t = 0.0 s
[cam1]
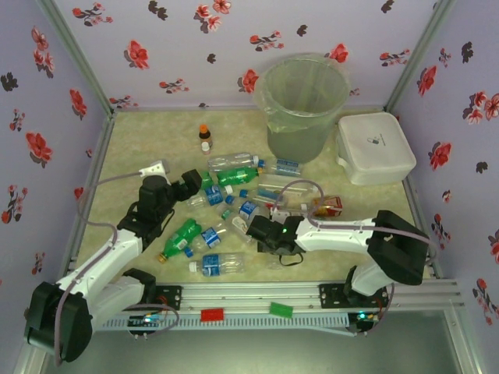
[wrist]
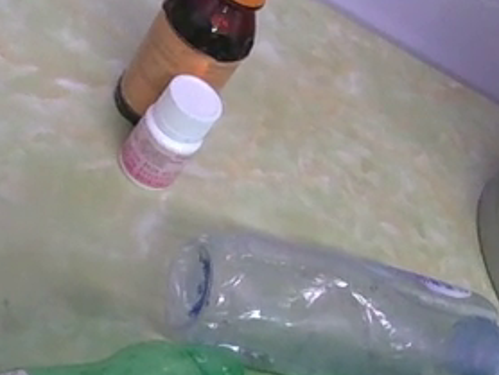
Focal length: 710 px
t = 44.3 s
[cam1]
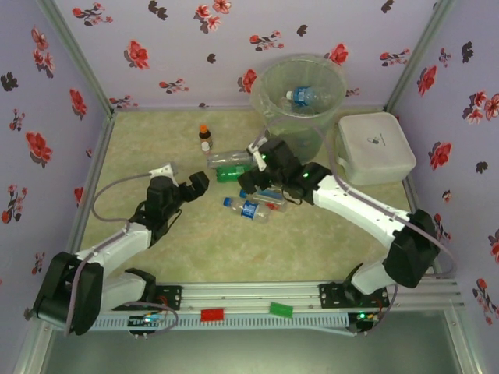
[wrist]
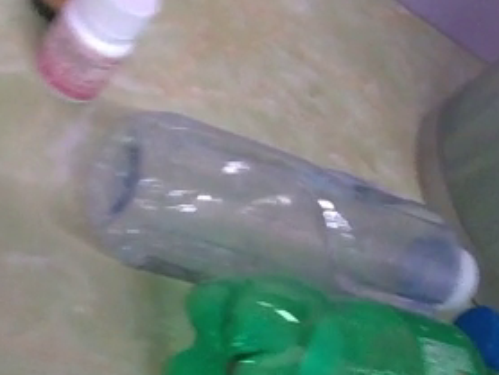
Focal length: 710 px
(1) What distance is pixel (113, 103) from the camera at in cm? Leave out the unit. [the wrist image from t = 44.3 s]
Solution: 29.3
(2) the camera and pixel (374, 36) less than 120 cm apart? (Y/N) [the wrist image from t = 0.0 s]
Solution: Y
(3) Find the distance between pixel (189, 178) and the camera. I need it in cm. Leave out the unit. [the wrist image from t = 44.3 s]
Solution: 22.6
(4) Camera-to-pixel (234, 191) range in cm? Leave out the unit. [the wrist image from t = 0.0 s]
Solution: 36.0
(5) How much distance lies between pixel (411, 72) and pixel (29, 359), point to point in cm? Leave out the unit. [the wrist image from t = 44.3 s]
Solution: 35.6
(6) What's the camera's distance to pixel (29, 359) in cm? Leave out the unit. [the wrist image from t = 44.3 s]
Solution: 21.1
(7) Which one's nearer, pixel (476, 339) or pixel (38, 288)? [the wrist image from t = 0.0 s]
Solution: pixel (38, 288)
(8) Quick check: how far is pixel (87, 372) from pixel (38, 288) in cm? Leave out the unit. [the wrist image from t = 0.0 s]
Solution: 7.4
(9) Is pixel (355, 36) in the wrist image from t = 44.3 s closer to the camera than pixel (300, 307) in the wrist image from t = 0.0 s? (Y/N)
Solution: N
